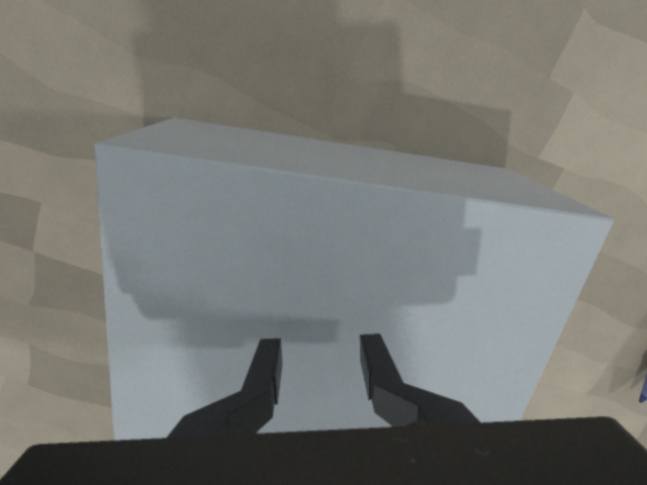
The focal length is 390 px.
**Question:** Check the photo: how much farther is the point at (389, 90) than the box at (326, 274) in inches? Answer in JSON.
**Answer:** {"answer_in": 2.0}

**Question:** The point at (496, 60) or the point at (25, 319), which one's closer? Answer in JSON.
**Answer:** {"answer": "point at (496, 60)"}

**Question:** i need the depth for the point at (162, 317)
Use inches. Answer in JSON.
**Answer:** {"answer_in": 5.3}

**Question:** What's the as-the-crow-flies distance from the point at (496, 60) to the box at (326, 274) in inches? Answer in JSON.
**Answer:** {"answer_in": 5.2}

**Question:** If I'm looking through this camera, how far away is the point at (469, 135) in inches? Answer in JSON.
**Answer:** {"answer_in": 7.6}

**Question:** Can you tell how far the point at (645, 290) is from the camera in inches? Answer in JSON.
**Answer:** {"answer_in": 9.2}

